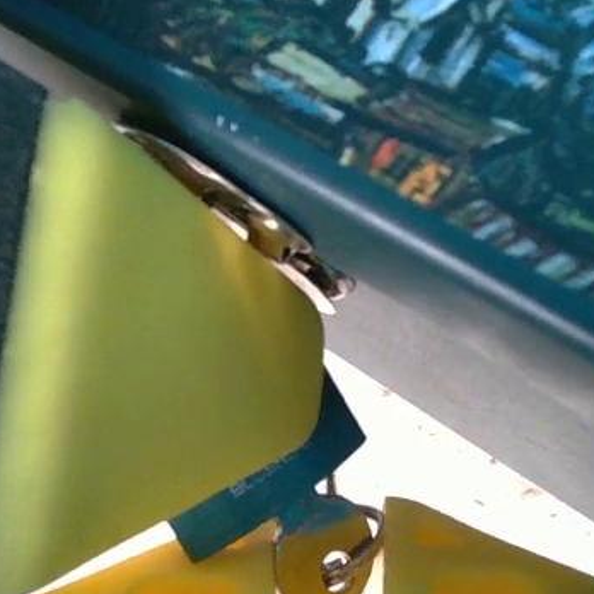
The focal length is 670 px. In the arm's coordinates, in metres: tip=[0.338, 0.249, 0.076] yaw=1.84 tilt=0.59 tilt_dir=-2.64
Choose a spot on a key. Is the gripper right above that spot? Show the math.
Key: pixel (326, 560)
Spot straight below the gripper: (329, 538)
Error right in the picture: about 0.001 m
Error up in the picture: about 0.001 m
Picture right, in the arm's axes = (cos(yaw), sin(yaw)) = (cos(1.84), sin(1.84)) = (-0.266, 0.964)
Picture up, in the arm's axes = (-sin(yaw), cos(yaw)) = (-0.964, -0.266)
Move = error right * picture right + error up * picture up = 0.001 * (-0.266, 0.964) + 0.001 * (-0.964, -0.266) = (-0.001, 0.001) m
New position = tip + move = (0.338, 0.249) + (-0.001, 0.001) = (0.337, 0.250) m
Distance to move = sqrt((-0.001)^2 + 0.001^2) = 0.001 m
Lined up (within 0.02 m)? 0.001 < 0.02, so yes
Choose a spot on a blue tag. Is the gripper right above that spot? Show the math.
Blue tag: pixel (267, 489)
Spot straight below the gripper: (329, 538)
Error right in the picture: about -0.003 m
Error up in the picture: about 0.010 m
Picture right, in the arm's axes = (cos(yaw), sin(yaw)) = (cos(1.84), sin(1.84)) = (-0.266, 0.964)
Picture up, in the arm's axes = (-sin(yaw), cos(yaw)) = (-0.964, -0.266)
Move = error right * picture right + error up * picture up = -0.003 * (-0.266, 0.964) + 0.010 * (-0.964, -0.266) = (-0.009, -0.006) m
New position = tip + move = (0.338, 0.249) + (-0.009, -0.006) = (0.329, 0.243) m
Distance to move = sqrt((-0.009)^2 + (-0.006)^2) = 0.011 m
Lined up (within 0.02 m)? 0.011 < 0.02, so yes
